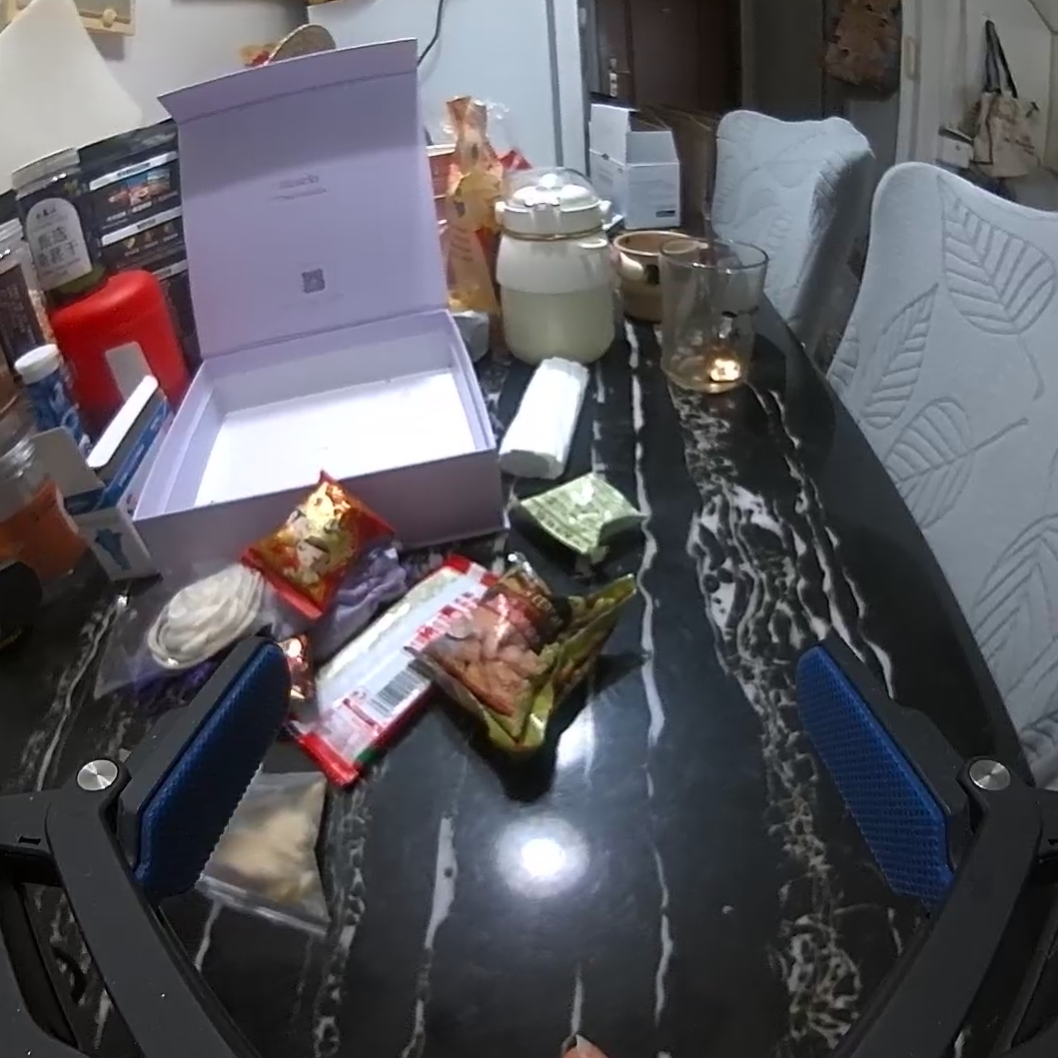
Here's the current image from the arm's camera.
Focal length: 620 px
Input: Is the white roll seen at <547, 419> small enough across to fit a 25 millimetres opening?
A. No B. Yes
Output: A. No
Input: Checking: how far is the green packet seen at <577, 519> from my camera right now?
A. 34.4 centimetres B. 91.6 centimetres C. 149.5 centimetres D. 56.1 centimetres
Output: A. 34.4 centimetres
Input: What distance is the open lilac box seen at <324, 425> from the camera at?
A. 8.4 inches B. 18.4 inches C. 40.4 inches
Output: B. 18.4 inches
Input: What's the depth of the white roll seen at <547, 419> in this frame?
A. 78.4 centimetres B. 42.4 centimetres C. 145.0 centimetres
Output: B. 42.4 centimetres
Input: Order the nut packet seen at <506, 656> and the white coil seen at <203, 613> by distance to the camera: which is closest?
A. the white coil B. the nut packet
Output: B. the nut packet
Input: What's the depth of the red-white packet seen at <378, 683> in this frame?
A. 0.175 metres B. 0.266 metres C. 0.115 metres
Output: B. 0.266 metres
